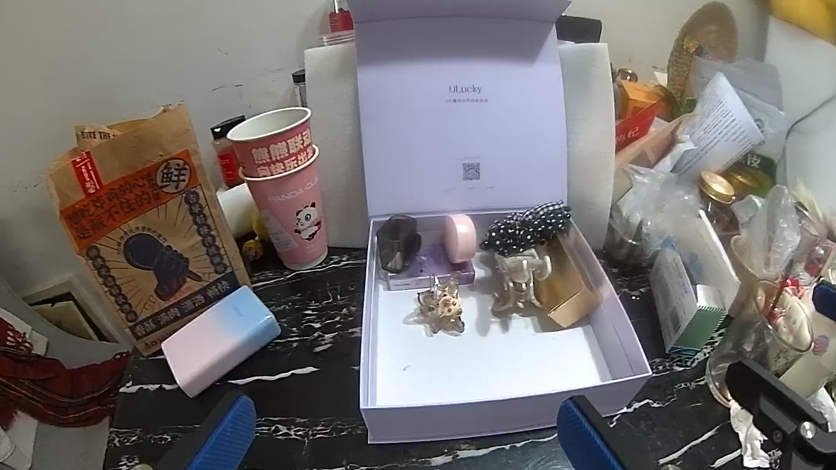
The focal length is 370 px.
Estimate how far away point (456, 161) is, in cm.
36.8
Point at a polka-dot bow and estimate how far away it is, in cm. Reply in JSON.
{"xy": [526, 226], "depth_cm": 33.4}
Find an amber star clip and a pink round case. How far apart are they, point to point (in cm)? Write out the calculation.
Amber star clip: pixel (442, 306), depth: about 33.6 cm
Pink round case: pixel (459, 237), depth: about 35.4 cm
Offset in the image plane: about 7.0 cm
Depth offset = 35.4 - 33.6 = 1.8 cm
Straight-line distance = sqrt(offset in the image plane^2 + depth offset^2) = sqrt(7.0^2 + 1.8^2) = 7.2 cm
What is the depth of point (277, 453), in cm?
27.1
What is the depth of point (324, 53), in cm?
33.1
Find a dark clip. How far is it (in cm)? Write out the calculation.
Position in the image: (398, 243)
Edges: (398, 216), (398, 274)
Apparent size = 274 - 216 = 58 px
True size: about 6.1 cm
Distance = focal length * true size / apparent size = 370 * 6.1 / 58 = 38.9 cm
